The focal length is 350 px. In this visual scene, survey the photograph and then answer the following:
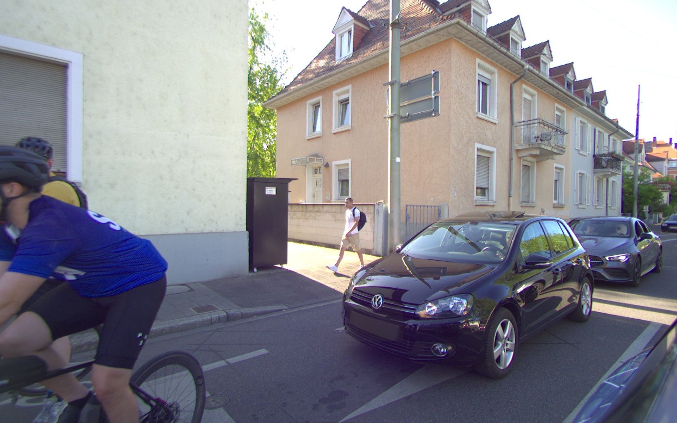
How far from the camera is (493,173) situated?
46.9 feet

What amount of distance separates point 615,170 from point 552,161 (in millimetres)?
10568

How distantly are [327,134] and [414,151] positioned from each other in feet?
17.7

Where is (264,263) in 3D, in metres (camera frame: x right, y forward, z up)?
(-1.50, 7.53, -1.16)

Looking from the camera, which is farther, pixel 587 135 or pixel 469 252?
pixel 587 135

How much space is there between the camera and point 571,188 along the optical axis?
20.2 meters

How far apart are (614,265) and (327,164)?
12260 millimetres

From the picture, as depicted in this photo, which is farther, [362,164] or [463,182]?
[362,164]

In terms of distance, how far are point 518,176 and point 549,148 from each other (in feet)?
6.76

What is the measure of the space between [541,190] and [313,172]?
451 inches

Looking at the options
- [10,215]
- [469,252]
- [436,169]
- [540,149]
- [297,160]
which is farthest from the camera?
[297,160]

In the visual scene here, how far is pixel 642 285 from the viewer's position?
7065 millimetres

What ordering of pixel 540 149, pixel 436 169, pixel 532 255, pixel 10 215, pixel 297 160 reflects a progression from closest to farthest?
pixel 10 215 → pixel 532 255 → pixel 436 169 → pixel 540 149 → pixel 297 160

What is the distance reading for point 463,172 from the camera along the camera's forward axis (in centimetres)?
1261

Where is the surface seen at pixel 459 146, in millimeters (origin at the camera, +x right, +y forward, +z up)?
(4458, 12433, 2099)

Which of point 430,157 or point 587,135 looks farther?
point 587,135

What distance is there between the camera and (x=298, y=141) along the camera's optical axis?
1921 centimetres

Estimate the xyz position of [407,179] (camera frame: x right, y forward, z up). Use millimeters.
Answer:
(2831, 13560, 1053)

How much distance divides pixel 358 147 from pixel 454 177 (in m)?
4.82

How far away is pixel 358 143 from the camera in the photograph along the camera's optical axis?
15.6 meters

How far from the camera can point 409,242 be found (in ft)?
15.7

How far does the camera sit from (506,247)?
13.1 feet

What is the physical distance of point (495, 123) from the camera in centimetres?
1410
